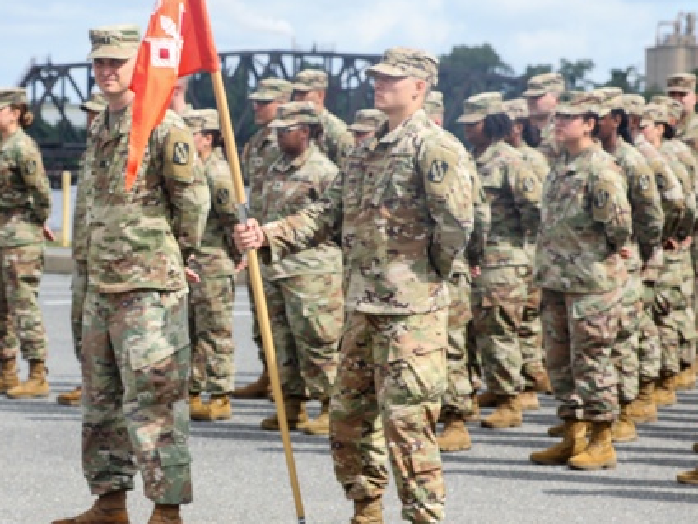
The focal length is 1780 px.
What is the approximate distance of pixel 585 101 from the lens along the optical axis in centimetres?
1137

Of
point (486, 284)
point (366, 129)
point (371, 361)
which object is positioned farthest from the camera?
point (366, 129)

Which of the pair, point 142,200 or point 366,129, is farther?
point 366,129

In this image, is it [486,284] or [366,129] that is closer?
[486,284]

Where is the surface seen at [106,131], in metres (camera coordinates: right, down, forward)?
(-1.09, -0.59, 7.99)

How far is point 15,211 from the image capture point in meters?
13.1

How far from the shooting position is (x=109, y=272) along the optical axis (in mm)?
7675

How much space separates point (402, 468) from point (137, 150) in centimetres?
176

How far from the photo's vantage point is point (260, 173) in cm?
1325

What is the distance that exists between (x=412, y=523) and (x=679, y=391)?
793 centimetres

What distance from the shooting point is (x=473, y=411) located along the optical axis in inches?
489

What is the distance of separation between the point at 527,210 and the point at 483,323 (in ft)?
2.82

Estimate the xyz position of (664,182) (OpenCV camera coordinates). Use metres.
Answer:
(2.15, -0.54, 12.56)

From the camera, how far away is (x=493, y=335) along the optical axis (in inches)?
496

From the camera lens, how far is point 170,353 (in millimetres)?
7659

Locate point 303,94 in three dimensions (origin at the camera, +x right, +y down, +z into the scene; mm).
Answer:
(-349, -1274, 13705)

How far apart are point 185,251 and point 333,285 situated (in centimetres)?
380

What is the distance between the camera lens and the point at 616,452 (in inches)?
447

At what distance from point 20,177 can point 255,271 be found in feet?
19.0

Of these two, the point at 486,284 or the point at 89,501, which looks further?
the point at 486,284

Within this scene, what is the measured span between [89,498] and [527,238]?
4.88 m

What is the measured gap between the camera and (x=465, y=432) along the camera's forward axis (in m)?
11.3

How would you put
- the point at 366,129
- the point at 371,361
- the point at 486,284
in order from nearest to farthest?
the point at 371,361 → the point at 486,284 → the point at 366,129
